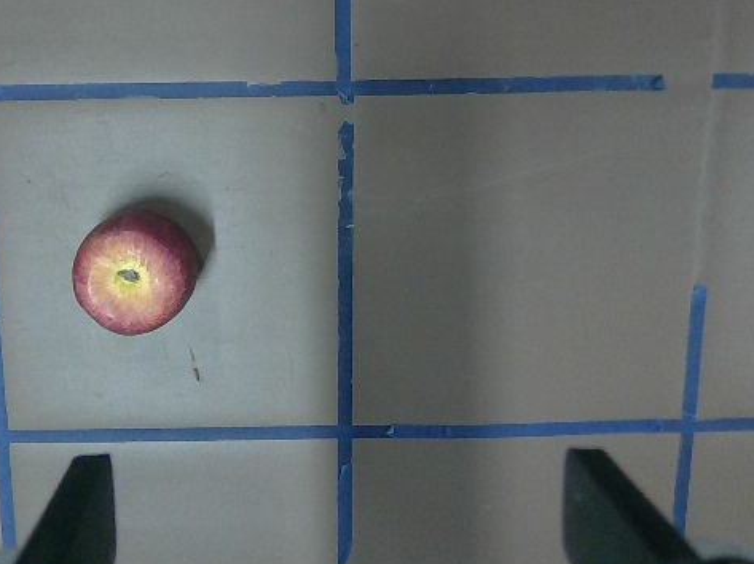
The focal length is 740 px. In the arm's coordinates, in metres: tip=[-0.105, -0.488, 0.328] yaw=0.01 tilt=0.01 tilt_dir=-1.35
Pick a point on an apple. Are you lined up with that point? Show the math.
Apple: pixel (136, 270)
Where the gripper would land: (297, 224)
Offset right in the image ≈ -0.097 m
Offset up in the image ≈ -0.015 m
Image right, in the arm's axes = (cos(yaw), sin(yaw)) = (cos(0.01), sin(0.01)) = (1.000, 0.010)
Image up, in the arm's axes = (-sin(yaw), cos(yaw)) = (-0.010, 1.000)
Move = offset right · image right + offset up · image up = -0.097 · (1.000, 0.010) + (-0.015) · (-0.010, 1.000) = (-0.097, -0.016) m
New position = tip + move = (-0.105, -0.488) + (-0.097, -0.016) = (-0.202, -0.504) m
Distance to move = √((-0.097)² + (-0.016)²) = 0.098 m
Lined up (within 0.02 m)? 0.098 ≥ 0.02, so no
